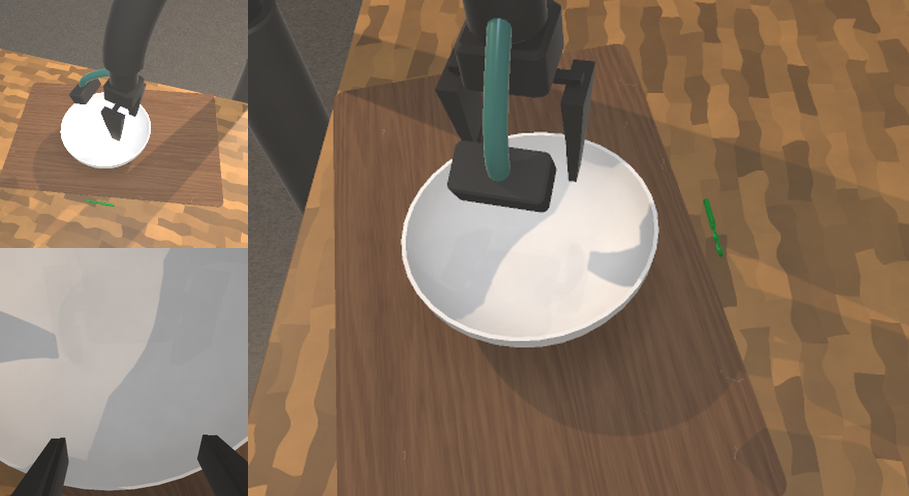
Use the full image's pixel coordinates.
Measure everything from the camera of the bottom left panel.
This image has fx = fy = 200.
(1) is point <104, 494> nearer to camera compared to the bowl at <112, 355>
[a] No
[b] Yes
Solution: [a] No
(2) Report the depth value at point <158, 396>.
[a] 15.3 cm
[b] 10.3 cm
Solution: [a] 15.3 cm
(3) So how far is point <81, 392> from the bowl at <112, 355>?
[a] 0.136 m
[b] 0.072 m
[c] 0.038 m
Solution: [c] 0.038 m
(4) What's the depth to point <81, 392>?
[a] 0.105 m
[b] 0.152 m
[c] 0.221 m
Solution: [b] 0.152 m
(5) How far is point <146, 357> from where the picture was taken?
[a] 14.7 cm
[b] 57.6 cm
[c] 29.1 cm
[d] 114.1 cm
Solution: [a] 14.7 cm
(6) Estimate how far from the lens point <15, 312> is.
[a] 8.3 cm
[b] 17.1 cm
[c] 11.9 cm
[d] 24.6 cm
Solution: [c] 11.9 cm
